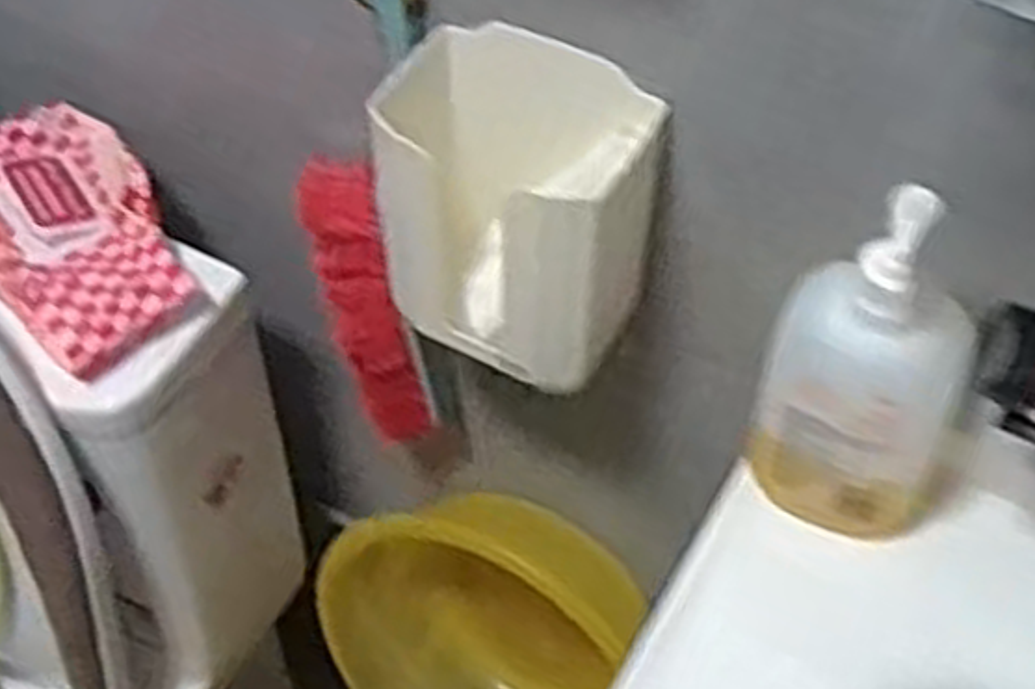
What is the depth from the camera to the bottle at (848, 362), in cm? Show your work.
Edges: (918, 184), (825, 531)
Physical span parallel to the image plane ≈ 16.9 cm
Span in the image = √((918 - 825)² + (531 - 184)²) = 359 px
Focal length ≈ 1400 px
Distance from the camera = focal length × physical span / span in the image = 1400 × 16.9 / 359 = 65.9 cm
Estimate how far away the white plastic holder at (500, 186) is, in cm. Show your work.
Edges: (522, 28), (522, 385)
Physical span parallel to the image plane ≈ 19.6 cm
Span in the image = 385 - 28 = 357 px
Distance from the camera = focal length × physical span / span in the image = 1400 × 19.6 / 357 = 76.9 cm
